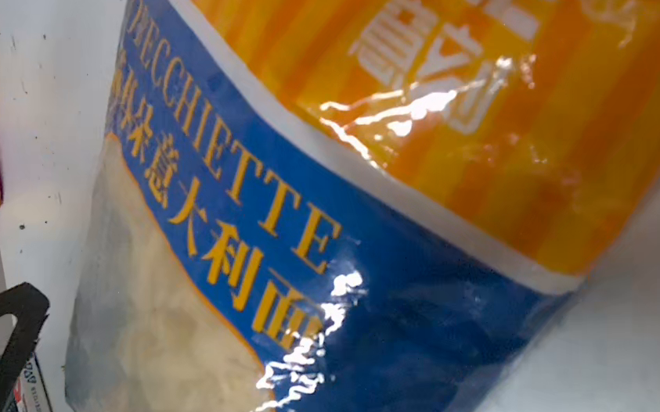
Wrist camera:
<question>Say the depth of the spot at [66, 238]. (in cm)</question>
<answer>43.3 cm</answer>
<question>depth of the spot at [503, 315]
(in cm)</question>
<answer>9.6 cm</answer>
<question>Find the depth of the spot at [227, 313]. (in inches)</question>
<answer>4.9 in</answer>
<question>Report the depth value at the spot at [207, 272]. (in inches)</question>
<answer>5.0 in</answer>
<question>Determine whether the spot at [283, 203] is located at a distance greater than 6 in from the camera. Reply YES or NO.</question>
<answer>NO</answer>
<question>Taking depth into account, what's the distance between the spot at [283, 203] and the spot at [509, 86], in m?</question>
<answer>0.049 m</answer>
